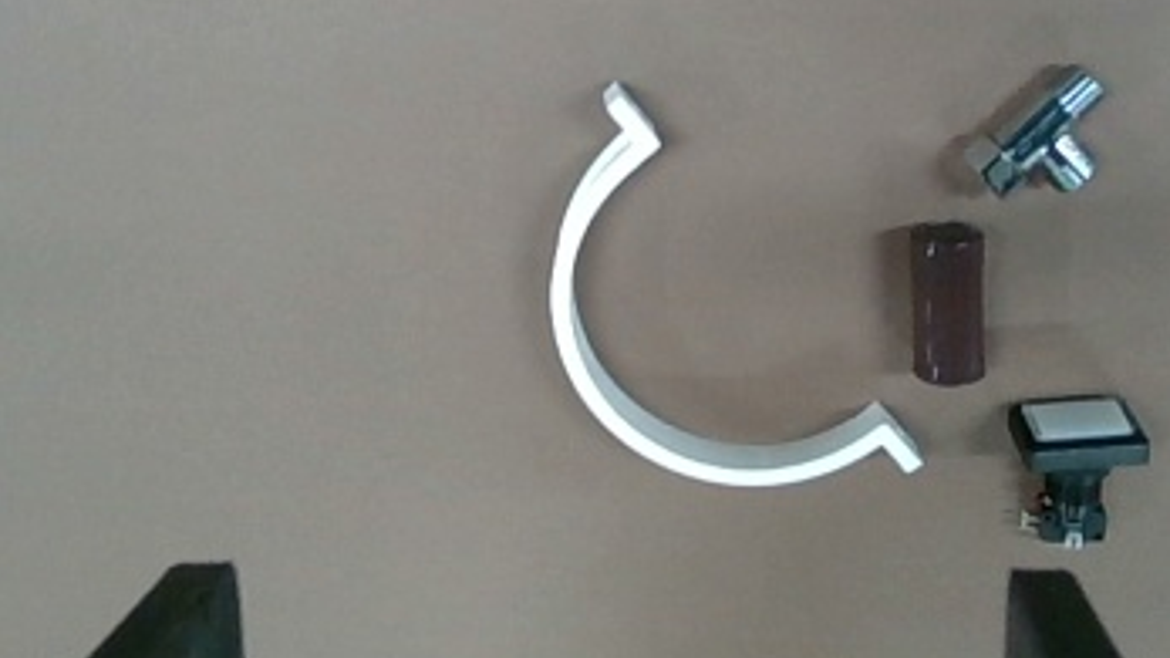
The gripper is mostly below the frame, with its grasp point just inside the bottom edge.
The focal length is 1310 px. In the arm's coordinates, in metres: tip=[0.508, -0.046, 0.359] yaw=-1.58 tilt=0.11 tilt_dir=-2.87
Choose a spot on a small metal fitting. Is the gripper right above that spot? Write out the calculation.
Small metal fitting: at (1036, 143)
Spot straight below the gripper: (649, 134)
Error right in the image: about 0.151 m
Error up in the image: about -0.008 m
Image right, in the arm's axes = (cos(yaw), sin(yaw)) = (cos(-1.58), sin(-1.58)) = (-0.009, -1.000)
Image up, in the arm's axes = (-sin(yaw), cos(yaw)) = (1.000, -0.009)
Move = error right * image right + error up * image up = 0.151 * (-0.009, -1.000) + (-0.008) * (1.000, -0.009) = (-0.009, -0.151) m
Target = tip + move = (0.508, -0.046) + (-0.009, -0.151) = (0.499, -0.197) m
Distance to move = sqrt((-0.009)^2 + (-0.151)^2) = 0.151 m
Lined up (within 0.02 m)? 0.151 >= 0.02, so no
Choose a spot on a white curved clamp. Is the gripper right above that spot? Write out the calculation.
White curved clamp: at (864, 436)
Spot straight below the gripper: (649, 134)
Error right in the image: about 0.084 m
Error up in the image: about -0.129 m
Image right, in the arm's axes = (cos(yaw), sin(yaw)) = (cos(-1.58), sin(-1.58)) = (-0.009, -1.000)
Image up, in the arm's axes = (-sin(yaw), cos(yaw)) = (1.000, -0.009)
Move = error right * image right + error up * image up = 0.084 * (-0.009, -1.000) + (-0.129) * (1.000, -0.009) = (-0.130, -0.083) m
Target = tip + move = (0.508, -0.046) + (-0.130, -0.083) = (0.378, -0.129) m
Distance to move = sqrt((-0.130)^2 + (-0.083)^2) = 0.154 m
Lined up (within 0.02 m)? 0.154 >= 0.02, so no
